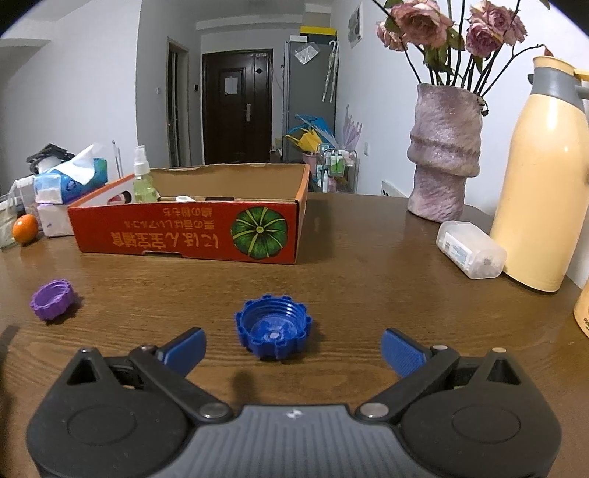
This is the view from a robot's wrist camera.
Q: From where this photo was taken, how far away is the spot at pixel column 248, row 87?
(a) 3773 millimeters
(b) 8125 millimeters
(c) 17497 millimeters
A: a
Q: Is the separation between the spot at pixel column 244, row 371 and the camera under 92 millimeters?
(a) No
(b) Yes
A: a
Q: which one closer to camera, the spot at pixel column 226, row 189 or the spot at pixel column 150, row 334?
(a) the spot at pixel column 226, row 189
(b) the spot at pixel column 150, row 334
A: b
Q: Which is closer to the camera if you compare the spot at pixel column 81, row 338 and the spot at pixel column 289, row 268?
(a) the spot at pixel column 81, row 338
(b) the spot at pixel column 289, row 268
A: a
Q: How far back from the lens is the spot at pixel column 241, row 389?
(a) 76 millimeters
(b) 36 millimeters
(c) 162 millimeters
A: c
